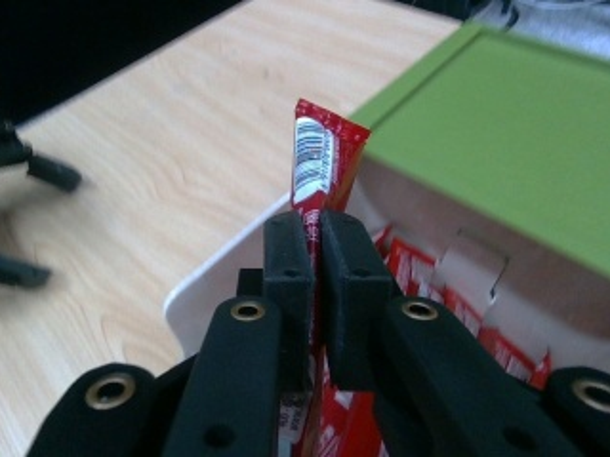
Report the depth value at the surface at column 279, row 115. Give it in millimetres. Number only.
390
Depth reading at the surface at column 567, row 362, in millimetres? Number only.
208
Which has the larger depth value, the surface at column 281, row 187 or the surface at column 431, row 63?
surface at column 281, row 187
Camera-to-surface at column 46, row 132 range, in millimetres? Number only.
391
distance camera the surface at column 603, row 355
Give it in millimetres. Number only.
185
How much is the distance from the surface at column 567, row 362 to the surface at column 603, row 355, in millimetres? Number only.
25
Determine whether the surface at column 61, row 271 is located at a distance greater than 100 millimetres from the camera.
Yes
